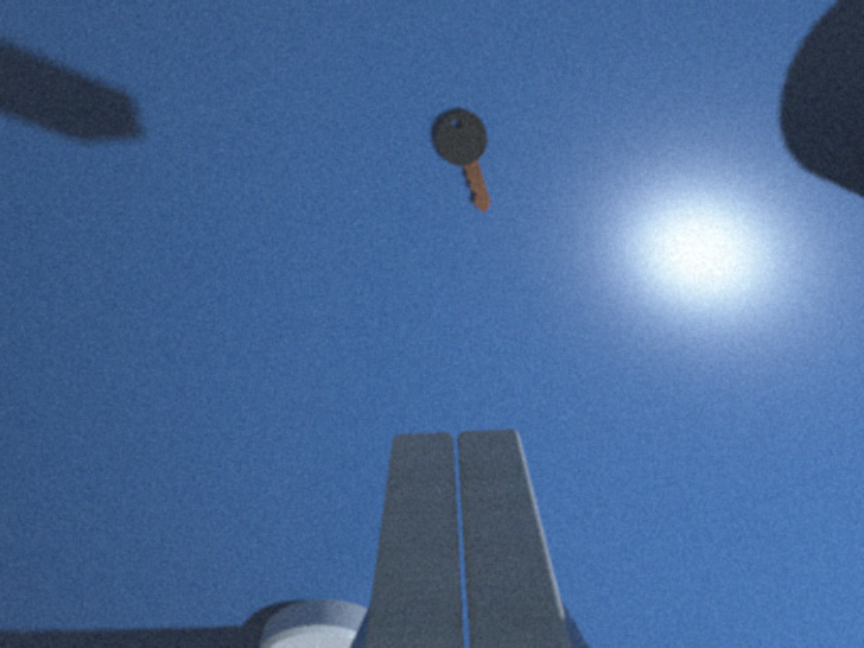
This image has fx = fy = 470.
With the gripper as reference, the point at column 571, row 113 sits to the right.
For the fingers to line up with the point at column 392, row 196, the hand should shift 2 cm to the left.
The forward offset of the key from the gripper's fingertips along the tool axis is 13 cm.
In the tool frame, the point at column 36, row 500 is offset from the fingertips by 23 cm to the left, 15 cm down and 13 cm forward.
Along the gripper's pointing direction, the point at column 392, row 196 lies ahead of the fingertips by 14 cm.
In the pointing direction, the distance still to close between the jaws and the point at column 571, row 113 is 14 cm.
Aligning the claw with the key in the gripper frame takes 1 cm to the right and 4 cm up.
